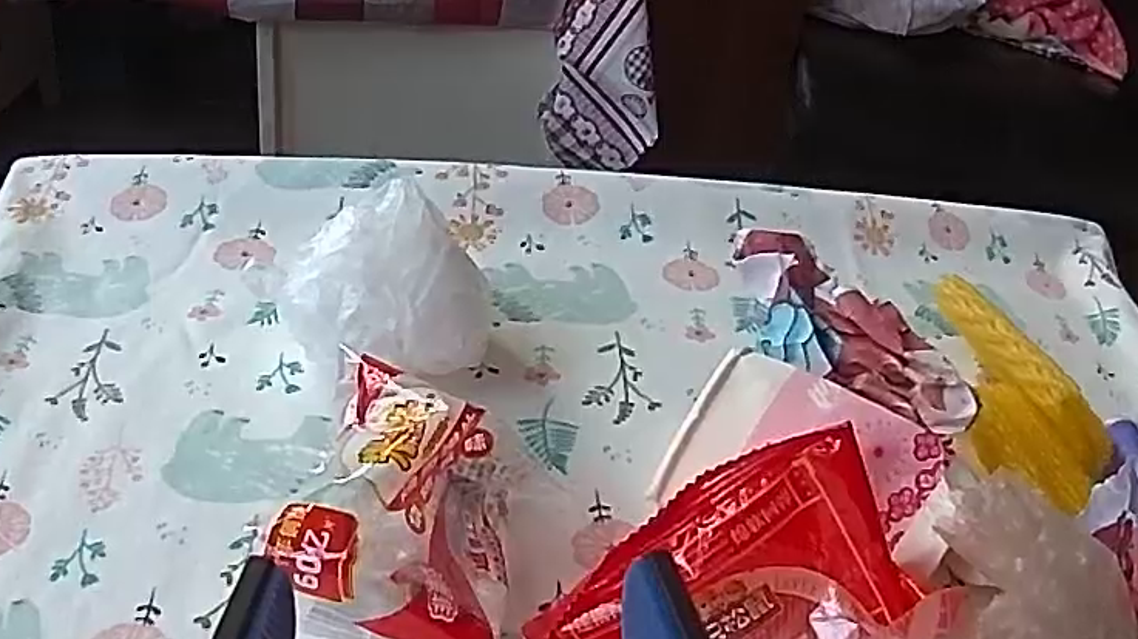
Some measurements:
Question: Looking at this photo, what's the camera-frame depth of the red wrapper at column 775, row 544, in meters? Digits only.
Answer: 0.224

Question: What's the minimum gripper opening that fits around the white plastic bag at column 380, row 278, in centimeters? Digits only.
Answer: 5.7

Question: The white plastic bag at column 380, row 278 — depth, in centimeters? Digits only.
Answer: 28.5

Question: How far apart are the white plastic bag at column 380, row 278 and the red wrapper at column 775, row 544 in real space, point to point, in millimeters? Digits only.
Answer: 138

